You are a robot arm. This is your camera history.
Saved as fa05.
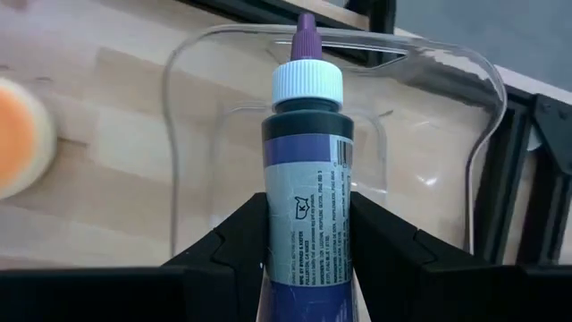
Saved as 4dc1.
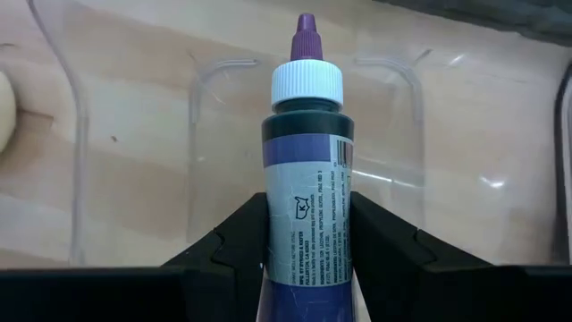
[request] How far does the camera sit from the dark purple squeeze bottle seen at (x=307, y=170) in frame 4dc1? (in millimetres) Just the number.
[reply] 89
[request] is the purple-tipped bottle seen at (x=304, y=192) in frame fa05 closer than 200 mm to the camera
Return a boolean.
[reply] True
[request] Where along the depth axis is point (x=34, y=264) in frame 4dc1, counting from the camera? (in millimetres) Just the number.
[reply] 183
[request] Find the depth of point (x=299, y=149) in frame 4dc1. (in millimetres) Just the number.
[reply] 91
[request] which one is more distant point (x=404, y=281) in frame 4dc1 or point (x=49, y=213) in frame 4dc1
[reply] point (x=49, y=213) in frame 4dc1
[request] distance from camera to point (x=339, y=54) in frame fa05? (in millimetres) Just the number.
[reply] 242
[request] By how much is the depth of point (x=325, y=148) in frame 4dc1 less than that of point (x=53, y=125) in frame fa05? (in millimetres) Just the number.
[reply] 114
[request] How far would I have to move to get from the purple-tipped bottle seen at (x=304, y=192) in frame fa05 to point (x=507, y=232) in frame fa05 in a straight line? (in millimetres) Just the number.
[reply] 255
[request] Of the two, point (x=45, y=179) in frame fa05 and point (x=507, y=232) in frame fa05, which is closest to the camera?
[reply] point (x=45, y=179) in frame fa05
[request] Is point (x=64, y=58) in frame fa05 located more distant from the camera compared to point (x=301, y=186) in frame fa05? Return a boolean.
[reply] True
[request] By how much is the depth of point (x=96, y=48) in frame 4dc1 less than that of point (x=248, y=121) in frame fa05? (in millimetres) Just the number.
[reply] 48
